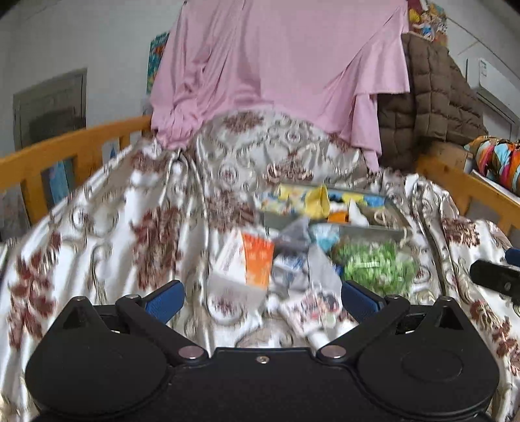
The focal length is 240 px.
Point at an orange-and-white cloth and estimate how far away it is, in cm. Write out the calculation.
Location: (257, 263)
Edges: (222, 251), (271, 265)
Apparent size = √((271 - 222)² + (265 - 251)²) = 51 px
Real size ≈ 7.4 cm
Distance from the camera = focal length · real size / apparent size = 240 · 7.4 / 51 = 34.8 cm
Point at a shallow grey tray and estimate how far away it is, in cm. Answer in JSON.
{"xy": [357, 229], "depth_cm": 49.0}
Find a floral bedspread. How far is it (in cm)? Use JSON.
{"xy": [97, 234], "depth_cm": 30.0}
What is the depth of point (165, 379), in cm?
4.6
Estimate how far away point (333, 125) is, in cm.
107.3
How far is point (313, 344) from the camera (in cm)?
27.2
